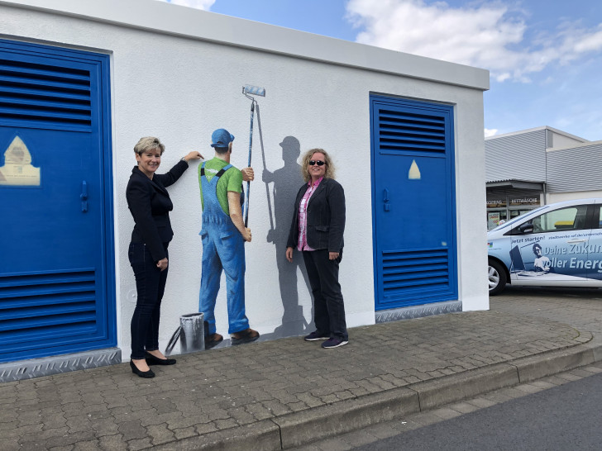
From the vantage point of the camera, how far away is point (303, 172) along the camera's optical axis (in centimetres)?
540

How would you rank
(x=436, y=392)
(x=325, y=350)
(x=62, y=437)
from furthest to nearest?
1. (x=325, y=350)
2. (x=436, y=392)
3. (x=62, y=437)

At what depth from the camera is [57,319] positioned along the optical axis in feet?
14.4

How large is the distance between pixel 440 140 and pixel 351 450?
4820 millimetres

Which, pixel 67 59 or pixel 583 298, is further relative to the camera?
pixel 583 298

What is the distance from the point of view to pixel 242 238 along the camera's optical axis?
17.1ft

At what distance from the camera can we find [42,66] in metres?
4.35

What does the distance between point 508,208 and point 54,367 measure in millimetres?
23898

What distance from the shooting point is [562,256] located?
8.37 m

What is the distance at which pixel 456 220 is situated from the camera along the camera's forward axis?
6.91 meters

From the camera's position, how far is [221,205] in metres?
5.07

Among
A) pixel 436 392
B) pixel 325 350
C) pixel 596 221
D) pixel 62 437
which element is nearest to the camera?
pixel 62 437

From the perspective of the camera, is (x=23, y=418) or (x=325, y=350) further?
(x=325, y=350)

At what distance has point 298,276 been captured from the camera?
18.4 feet

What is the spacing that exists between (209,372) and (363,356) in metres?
1.46

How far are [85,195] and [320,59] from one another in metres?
3.00

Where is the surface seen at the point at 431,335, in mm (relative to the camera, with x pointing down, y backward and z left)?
(1235, -5484, -1457)

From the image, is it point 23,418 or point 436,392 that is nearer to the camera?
point 23,418

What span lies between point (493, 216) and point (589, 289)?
635 inches

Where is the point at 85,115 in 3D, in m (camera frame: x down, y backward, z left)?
(-1.02, -4.52, 1.99)

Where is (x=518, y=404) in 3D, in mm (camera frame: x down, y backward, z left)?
(1429, -3914, -1733)

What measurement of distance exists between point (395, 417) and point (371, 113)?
385 centimetres

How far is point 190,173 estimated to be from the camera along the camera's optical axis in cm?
494
